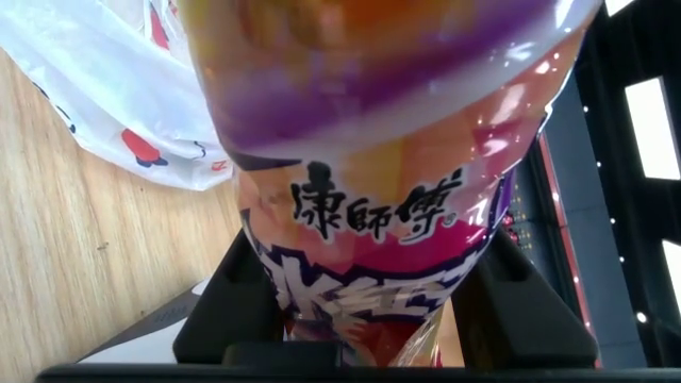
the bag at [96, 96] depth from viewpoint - 13 cm.
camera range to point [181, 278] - 19 cm.
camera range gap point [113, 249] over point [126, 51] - 3 cm.
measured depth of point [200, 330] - 7 cm.
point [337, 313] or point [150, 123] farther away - Point [150, 123].
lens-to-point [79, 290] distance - 14 cm.
